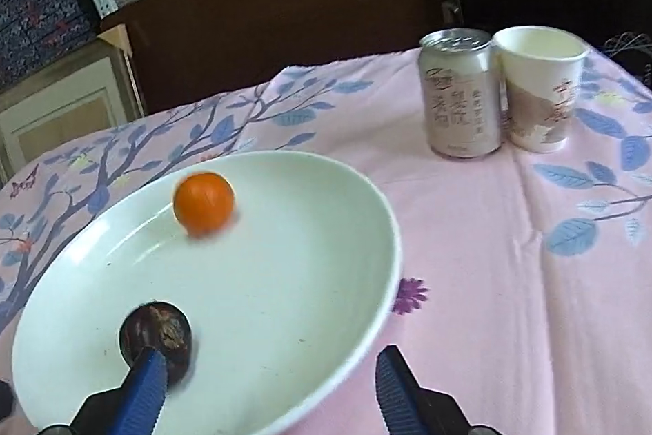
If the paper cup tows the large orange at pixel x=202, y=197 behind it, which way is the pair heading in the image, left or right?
right
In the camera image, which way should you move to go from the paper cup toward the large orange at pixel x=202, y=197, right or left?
left
